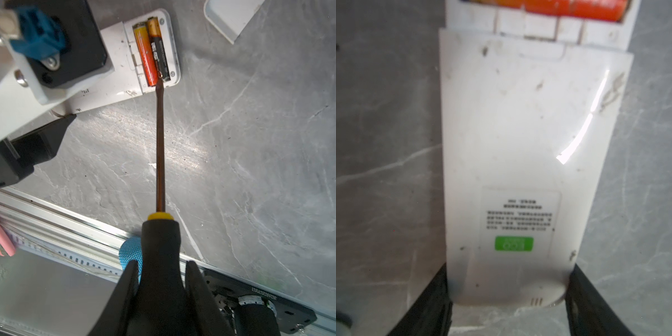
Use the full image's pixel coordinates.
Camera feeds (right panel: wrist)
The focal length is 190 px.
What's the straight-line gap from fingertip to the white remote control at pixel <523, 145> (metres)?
Looks like 0.066 metres.
